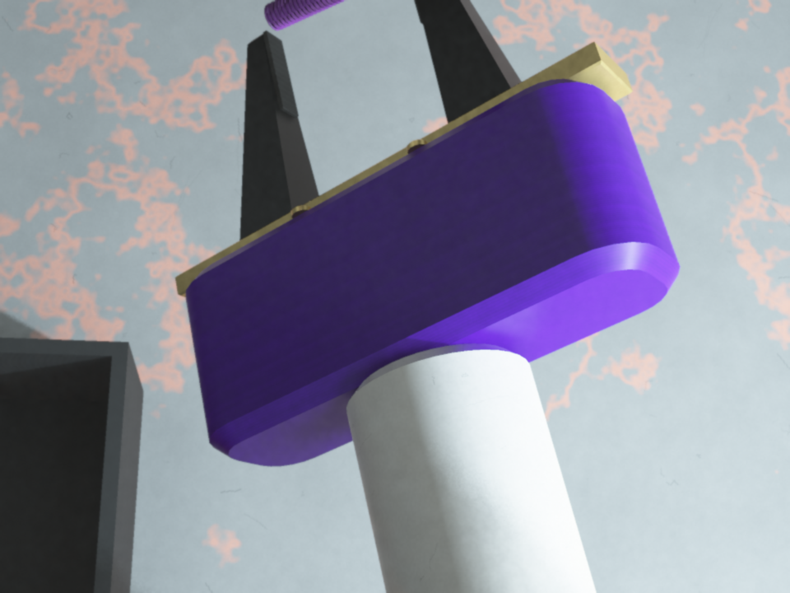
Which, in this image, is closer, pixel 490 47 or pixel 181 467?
pixel 490 47

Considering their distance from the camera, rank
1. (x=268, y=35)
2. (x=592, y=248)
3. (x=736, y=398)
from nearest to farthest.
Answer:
(x=592, y=248) → (x=268, y=35) → (x=736, y=398)

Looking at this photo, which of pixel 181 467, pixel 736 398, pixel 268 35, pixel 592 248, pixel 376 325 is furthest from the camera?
pixel 736 398

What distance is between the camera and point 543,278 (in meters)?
0.243

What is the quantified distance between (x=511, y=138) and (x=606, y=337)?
0.294m

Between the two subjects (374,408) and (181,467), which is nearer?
(374,408)

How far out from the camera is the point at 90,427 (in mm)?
492

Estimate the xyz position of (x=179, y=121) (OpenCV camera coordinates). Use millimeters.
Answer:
(-97, -79, 542)

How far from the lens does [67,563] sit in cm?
47.4

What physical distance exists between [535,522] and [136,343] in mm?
303

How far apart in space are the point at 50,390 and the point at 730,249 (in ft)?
1.010

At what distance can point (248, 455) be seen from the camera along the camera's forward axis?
289 mm

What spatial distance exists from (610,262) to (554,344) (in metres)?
0.035

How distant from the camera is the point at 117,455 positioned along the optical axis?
1.373ft

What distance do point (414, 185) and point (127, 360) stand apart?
0.648 feet

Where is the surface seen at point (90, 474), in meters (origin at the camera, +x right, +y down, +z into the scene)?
(-0.123, 0.072, 0.486)

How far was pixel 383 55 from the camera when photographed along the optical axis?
56.6cm

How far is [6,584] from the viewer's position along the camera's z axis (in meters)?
0.469

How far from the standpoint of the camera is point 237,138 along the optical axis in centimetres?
54.3

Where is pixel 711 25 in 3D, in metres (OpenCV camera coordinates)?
(0.156, -0.134, 0.594)

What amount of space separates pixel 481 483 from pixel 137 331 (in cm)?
29.9

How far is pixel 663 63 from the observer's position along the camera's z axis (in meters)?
0.583

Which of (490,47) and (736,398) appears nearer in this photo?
(490,47)
